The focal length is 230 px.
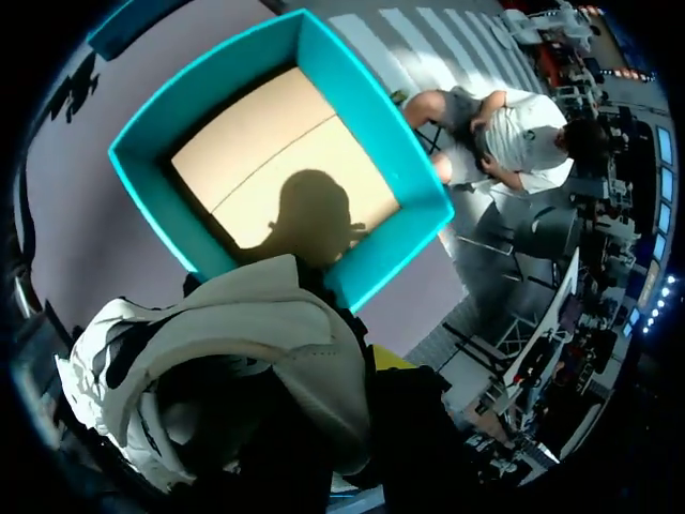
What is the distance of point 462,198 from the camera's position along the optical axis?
58.63 inches

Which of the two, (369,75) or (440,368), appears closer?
(369,75)

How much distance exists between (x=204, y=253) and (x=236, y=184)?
125 millimetres

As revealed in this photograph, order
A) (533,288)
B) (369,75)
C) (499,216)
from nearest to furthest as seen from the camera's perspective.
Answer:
(369,75)
(499,216)
(533,288)

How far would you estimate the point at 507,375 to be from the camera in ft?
3.424

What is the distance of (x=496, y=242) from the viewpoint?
1.745 metres

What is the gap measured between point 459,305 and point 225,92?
196.8 centimetres

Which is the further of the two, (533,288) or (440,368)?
(533,288)

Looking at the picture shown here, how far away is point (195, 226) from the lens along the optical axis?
261 millimetres

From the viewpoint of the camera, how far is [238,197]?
1.013 feet

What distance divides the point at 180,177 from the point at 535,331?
5.655ft

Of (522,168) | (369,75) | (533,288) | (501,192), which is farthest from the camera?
(533,288)

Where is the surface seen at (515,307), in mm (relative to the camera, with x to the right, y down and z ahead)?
(1911, 539, 2215)

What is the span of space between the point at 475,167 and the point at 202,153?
0.988 meters

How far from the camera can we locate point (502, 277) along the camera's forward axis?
75.52 inches

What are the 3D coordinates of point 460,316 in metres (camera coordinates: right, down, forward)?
(0.907, 0.467, 1.804)

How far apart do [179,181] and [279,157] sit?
17.6cm

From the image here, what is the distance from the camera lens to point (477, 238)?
163.9 cm

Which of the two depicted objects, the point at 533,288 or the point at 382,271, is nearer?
the point at 382,271

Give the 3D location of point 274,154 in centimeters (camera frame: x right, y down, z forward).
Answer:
(-13.1, -17.1, 30.9)

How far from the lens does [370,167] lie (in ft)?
1.213

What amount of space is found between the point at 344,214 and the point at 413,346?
379mm

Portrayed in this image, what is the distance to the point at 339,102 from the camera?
0.284 metres
